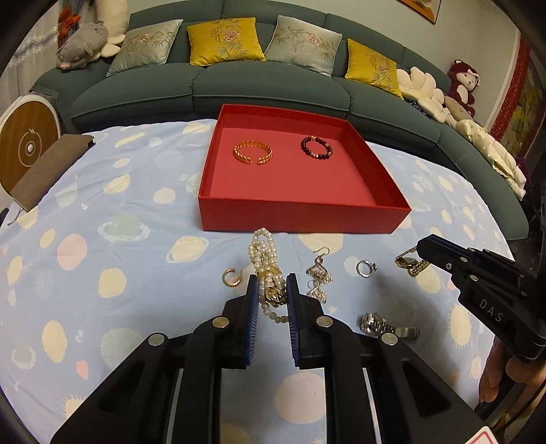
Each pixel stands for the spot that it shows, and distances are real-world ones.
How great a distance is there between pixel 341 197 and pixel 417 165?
0.324 meters

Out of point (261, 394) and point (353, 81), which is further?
point (353, 81)

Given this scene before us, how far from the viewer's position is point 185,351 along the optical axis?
6.2 cm

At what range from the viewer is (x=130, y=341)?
5.20 inches

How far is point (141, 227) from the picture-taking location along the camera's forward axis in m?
0.204

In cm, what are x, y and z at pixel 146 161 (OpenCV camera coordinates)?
(-19.6, -10.6, 27.1)

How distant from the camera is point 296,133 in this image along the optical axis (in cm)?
37.8

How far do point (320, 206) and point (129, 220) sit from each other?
214 mm

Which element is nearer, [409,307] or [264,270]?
[264,270]

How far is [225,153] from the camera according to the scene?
0.302 metres

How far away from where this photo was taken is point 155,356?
51 millimetres

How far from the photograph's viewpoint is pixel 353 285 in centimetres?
20.5

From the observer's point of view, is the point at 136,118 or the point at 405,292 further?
the point at 136,118

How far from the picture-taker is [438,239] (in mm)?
142

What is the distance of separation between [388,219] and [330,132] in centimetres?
23.7

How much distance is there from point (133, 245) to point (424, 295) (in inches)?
13.57

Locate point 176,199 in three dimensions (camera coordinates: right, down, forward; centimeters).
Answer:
(-11.9, -3.6, 23.6)

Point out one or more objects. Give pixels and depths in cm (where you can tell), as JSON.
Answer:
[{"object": "pearl bracelet", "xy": [266, 259]}, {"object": "dark bead bracelet", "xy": [316, 147]}, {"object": "red tray", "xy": [300, 218], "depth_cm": 21.2}, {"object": "gold bangle", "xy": [253, 152]}]
